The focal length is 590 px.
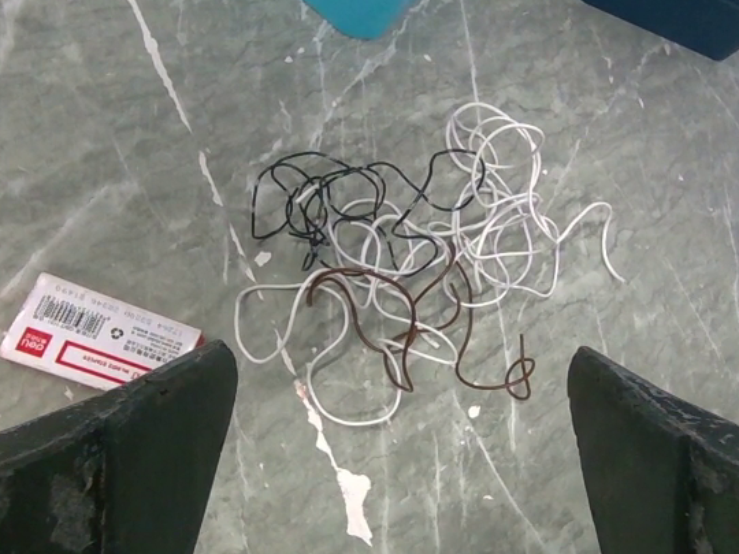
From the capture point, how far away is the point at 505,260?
362mm

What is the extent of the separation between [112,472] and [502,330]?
0.28 meters

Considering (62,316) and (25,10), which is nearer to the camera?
(62,316)

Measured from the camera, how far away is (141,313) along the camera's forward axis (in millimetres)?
266

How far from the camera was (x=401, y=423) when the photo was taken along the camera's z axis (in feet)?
1.02

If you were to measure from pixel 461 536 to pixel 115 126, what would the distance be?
272 mm

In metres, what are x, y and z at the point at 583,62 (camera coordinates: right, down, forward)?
(0.164, -0.164, 0.439)

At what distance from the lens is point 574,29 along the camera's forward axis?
445mm

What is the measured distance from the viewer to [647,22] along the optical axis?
1.543ft

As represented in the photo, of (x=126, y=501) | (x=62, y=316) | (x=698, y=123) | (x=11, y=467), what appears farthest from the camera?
(x=698, y=123)

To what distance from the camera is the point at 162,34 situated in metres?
0.32

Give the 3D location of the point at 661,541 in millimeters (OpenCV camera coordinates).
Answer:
(45, 41, 87)

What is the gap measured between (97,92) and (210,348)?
0.22 meters

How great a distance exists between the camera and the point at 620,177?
1.374 ft

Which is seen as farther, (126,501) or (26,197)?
(26,197)

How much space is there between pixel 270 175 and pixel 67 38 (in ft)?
0.38

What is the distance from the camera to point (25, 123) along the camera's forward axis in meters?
0.29

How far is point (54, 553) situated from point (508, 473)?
0.924ft

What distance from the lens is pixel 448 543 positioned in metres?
0.30

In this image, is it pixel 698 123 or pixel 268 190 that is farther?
pixel 698 123

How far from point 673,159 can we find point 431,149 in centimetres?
21.7

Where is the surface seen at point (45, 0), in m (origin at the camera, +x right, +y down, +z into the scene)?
(-0.159, -0.137, 0.308)

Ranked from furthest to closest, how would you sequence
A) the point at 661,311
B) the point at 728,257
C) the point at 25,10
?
the point at 728,257 > the point at 661,311 > the point at 25,10
